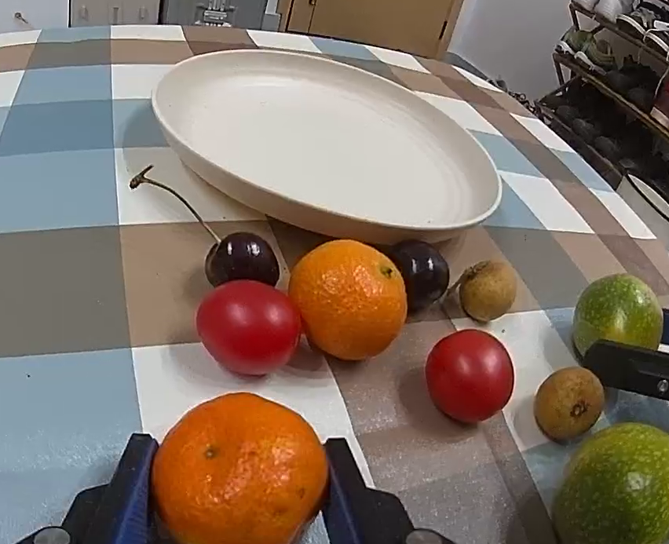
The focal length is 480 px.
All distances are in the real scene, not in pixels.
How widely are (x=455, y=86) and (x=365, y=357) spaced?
559mm

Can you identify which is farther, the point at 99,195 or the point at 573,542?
the point at 99,195

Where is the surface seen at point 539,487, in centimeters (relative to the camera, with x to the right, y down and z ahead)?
(11.0, 10.4, 21.4)

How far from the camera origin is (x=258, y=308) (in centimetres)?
19.3

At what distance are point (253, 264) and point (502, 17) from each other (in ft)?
10.33

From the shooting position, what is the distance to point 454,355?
21.6 cm

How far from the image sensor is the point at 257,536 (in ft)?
0.38

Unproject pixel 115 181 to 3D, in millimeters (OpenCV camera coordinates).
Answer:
(-137, -60, 282)

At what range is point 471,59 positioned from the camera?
299.7cm

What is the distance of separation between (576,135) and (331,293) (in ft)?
7.38

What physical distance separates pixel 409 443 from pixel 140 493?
144mm

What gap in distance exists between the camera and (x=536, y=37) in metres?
2.41

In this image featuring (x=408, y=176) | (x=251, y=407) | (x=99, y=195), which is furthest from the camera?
(x=408, y=176)

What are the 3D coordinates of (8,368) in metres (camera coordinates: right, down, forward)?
(-0.138, 0.039, 0.169)

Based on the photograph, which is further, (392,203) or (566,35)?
(566,35)

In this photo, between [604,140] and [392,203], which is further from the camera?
[604,140]

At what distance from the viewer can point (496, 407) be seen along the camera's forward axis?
21.5cm

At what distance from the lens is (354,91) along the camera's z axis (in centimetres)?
45.6

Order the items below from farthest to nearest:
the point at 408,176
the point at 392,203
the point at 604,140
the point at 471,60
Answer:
the point at 471,60, the point at 604,140, the point at 408,176, the point at 392,203

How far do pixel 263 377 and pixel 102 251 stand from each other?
0.11 metres

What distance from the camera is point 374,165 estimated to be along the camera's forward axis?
1.230 feet

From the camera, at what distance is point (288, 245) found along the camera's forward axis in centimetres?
28.5

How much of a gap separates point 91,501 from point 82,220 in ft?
0.68
